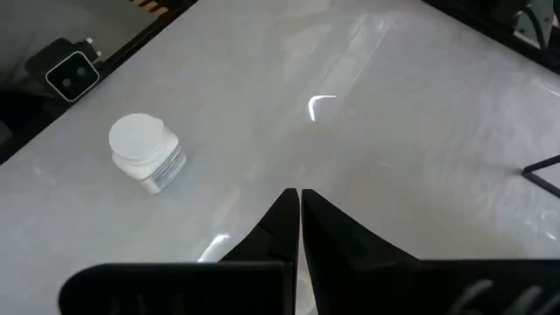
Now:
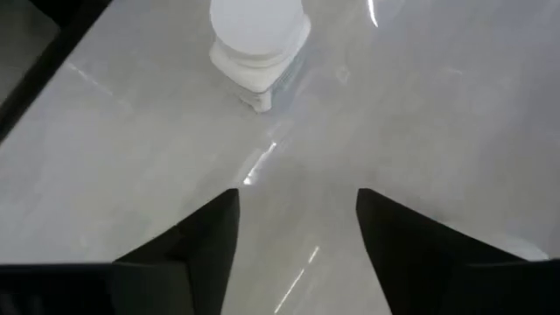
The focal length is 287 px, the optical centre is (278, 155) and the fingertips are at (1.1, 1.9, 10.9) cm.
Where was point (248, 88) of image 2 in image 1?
[136, 178]
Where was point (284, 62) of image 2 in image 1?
[158, 162]
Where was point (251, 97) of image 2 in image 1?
[141, 183]
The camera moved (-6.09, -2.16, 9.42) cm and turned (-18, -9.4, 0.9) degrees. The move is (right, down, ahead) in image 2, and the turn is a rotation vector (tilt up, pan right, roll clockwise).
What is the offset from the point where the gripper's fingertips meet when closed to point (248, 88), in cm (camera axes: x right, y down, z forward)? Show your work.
Match in image 1: (136, 178)
Lens distortion: small
Corrected for the turn = (136, 178) rotated by (18, 9.4, -0.9) degrees = (188, 90)
Disparity in x = 188 − 248 = -60 px
Pixels from centre = 188 − 278 = -90 px
Depth = (focal length × move right − pixels from centre × move ahead) / disparity = (287 × (-6.09) − (-90) × 9.42) / (-60) = (-1747.83 − (-847.8)) / (-60) = -900.03 / (-60) = 15.0 cm
Right of the camera = (x − centre x) × depth / focal length = (248 − 278) × 15.0 / 287 = -1.6 cm
Down from the camera = (y − centre y) × depth / focal length = (88 − 155) × 15.0 / 287 = -3.5 cm
Offset = (right, down, depth) − fingertips = (-1.6, -3.5, 15.0) − (1.1, 1.9, 10.9) = (-2.7, -5.4, 4.1) cm
Between the fingers? no
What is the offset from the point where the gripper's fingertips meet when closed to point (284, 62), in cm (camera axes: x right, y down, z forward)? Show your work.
Match in image 1: (158, 162)
Lens distortion: small
Corrected for the turn = (158, 162) rotated by (18, 9.4, -0.9) degrees = (206, 73)
Disparity in x = 206 − 284 = -78 px
Pixels from centre = 206 − 278 = -72 px
Depth = (focal length × move right − pixels from centre × move ahead) / disparity = (287 × (-6.09) − (-72) × 9.42) / (-78) = (-1747.83 − (-678.24)) / (-78) = -1069.59 / (-78) = 13.7 cm
Right of the camera = (x − centre x) × depth / focal length = (284 − 278) × 13.7 / 287 = 0.3 cm
Down from the camera = (y − centre y) × depth / focal length = (62 − 155) × 13.7 / 287 = -4.4 cm
Offset = (right, down, depth) − fingertips = (0.3, -4.4, 13.7) − (1.1, 1.9, 10.9) = (-0.8, -6.3, 2.8) cm
Between the fingers? no
